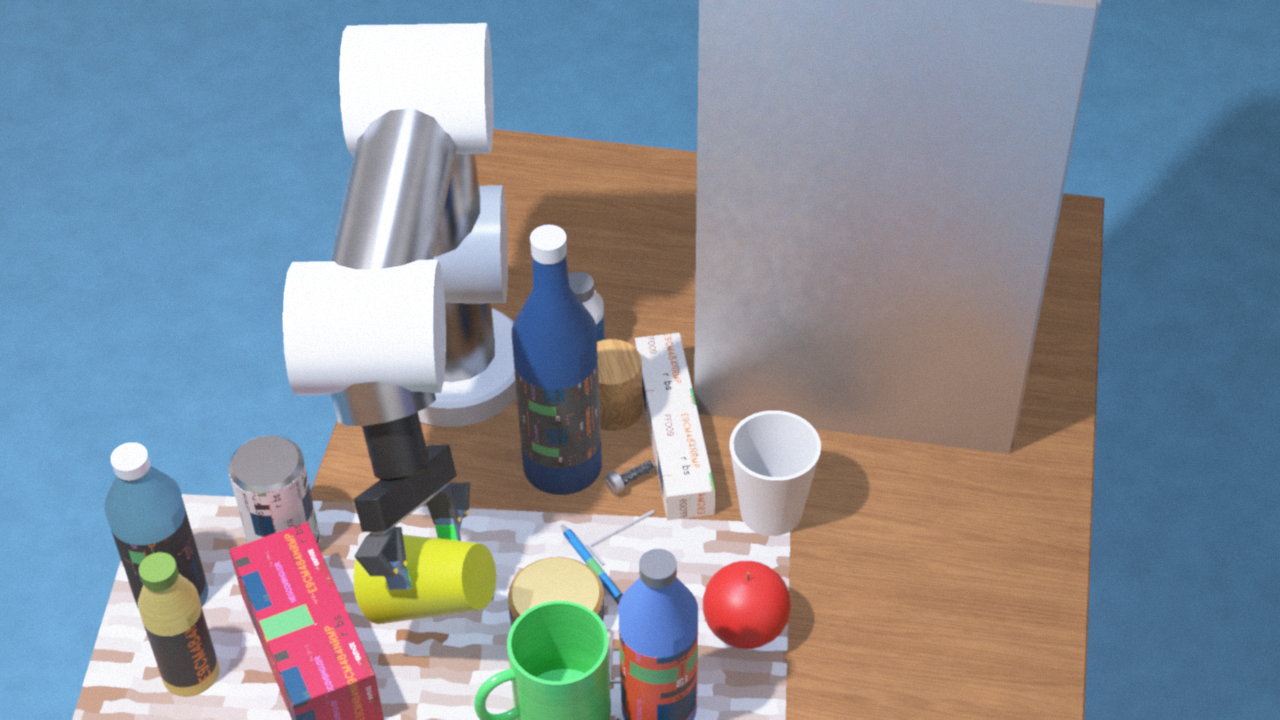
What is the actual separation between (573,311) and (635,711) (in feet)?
1.140

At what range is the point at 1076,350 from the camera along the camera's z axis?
200.6 centimetres

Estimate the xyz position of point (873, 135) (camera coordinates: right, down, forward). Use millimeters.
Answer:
(193, -186, 1657)

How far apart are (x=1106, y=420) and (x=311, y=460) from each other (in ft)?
3.794

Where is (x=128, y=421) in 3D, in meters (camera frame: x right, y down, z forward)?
(-0.752, 0.090, 2.940)

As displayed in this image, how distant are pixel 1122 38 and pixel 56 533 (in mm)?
1983

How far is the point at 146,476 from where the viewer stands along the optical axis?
66.23 inches

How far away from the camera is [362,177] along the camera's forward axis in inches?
64.59

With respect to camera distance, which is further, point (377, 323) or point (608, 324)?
point (608, 324)

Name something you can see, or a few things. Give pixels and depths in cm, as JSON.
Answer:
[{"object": "cup", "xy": [775, 457], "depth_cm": 186.1}, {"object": "bottle", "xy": [658, 643], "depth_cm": 160.2}]

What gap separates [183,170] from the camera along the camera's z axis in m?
3.310

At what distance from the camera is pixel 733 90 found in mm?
1649

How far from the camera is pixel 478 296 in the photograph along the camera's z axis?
1.839m

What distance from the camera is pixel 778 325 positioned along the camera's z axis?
184.4 cm

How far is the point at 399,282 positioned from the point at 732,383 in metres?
0.431

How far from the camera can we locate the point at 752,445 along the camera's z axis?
1844 millimetres

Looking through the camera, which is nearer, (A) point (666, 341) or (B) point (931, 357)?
(B) point (931, 357)

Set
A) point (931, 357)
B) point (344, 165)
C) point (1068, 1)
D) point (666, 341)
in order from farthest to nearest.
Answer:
point (344, 165), point (666, 341), point (931, 357), point (1068, 1)
